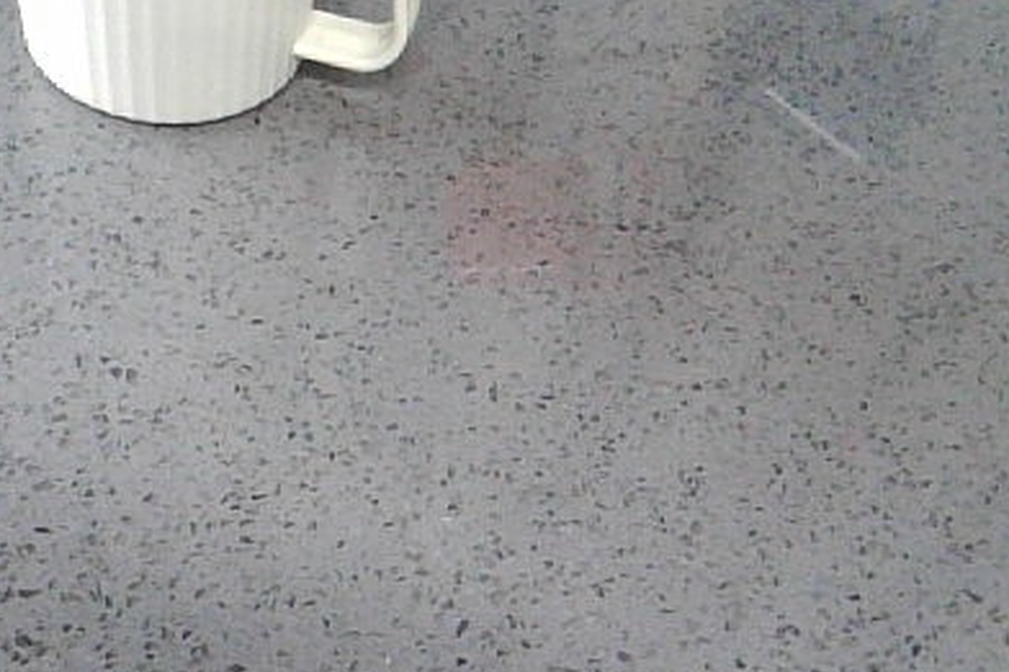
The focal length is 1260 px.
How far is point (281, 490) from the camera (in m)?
0.27
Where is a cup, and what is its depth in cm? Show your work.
Pixel: (163, 11)
Opposite edges: (21, 15), (415, 15)
Size in the image = 415 - 21 = 394 px
Actual size ≈ 9.8 cm
Distance = focal length × actual size / size in the image = 1260 × 9.8 / 394 = 31.3 cm
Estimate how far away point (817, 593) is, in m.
0.26
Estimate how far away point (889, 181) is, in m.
0.34
